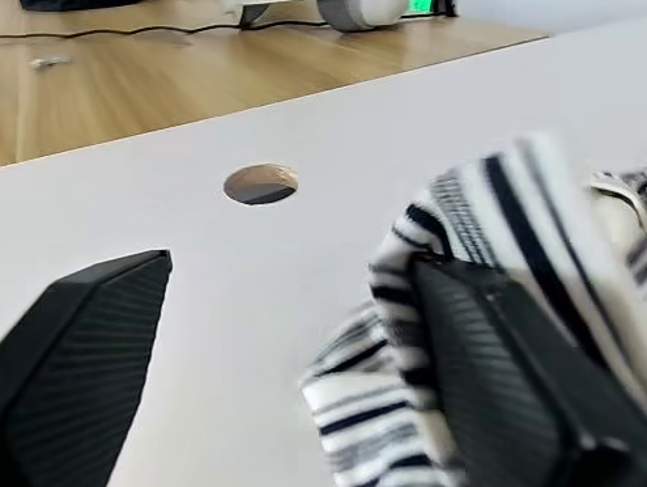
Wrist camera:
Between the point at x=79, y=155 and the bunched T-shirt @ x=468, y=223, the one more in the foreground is the bunched T-shirt @ x=468, y=223.
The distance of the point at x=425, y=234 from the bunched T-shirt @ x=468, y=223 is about 1 centimeter.
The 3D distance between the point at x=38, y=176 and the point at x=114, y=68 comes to 27 centimeters.
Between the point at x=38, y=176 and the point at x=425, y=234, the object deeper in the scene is the point at x=38, y=176.
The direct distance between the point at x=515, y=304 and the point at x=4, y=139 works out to 40 centimeters.
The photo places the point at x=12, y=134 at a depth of 33 centimeters.
